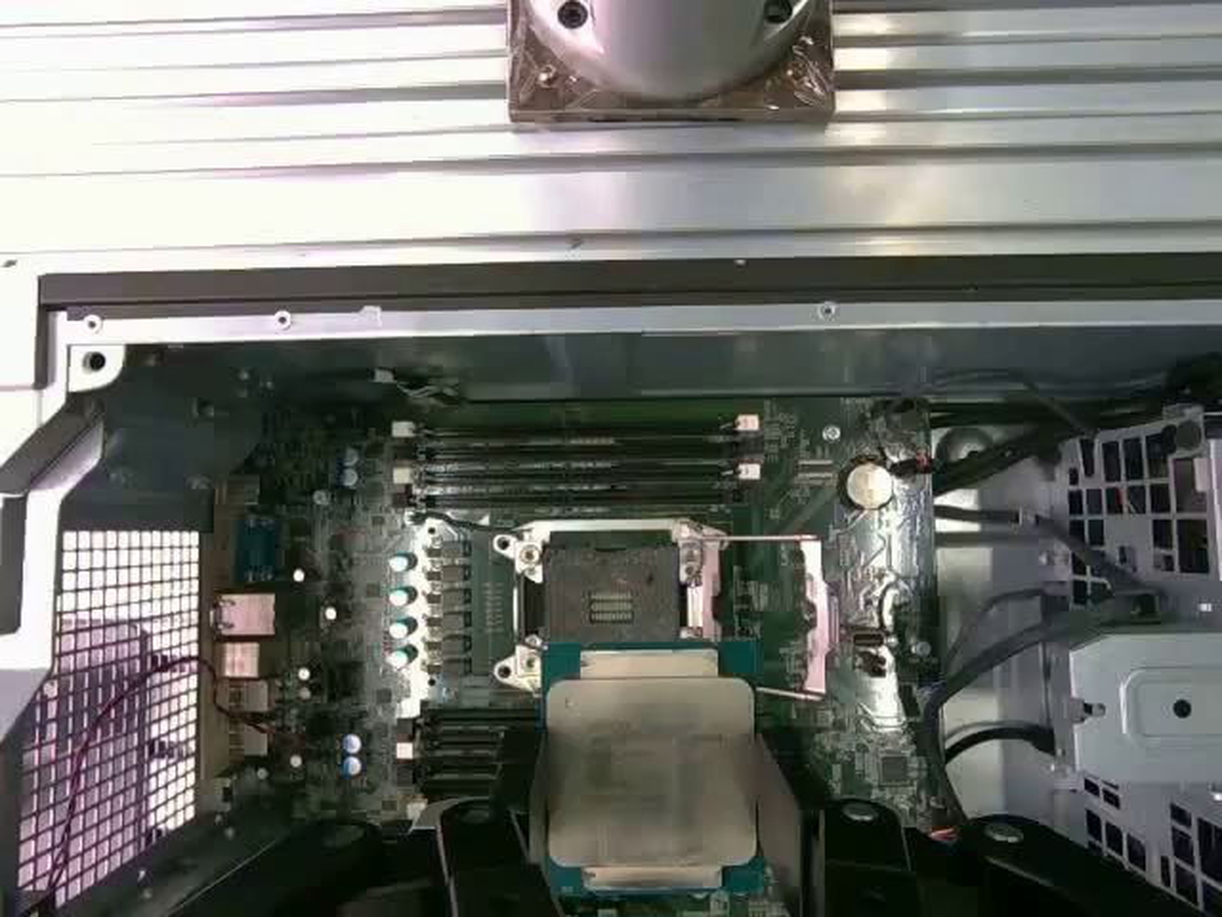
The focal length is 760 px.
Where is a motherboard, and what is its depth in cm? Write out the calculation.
Position in the image: (413, 543)
Edge pixels: (216, 604), (934, 614)
Apparent span = √((934 − 216)² + (614 − 604)²) = 718 px
Physical span ≈ 30.2 cm
Depth = focal length × physical span / apparent span = 760 × 30.2 / 718 = 32.0 cm
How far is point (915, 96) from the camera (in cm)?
37.1
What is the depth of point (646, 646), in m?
0.164
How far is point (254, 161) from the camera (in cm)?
37.5
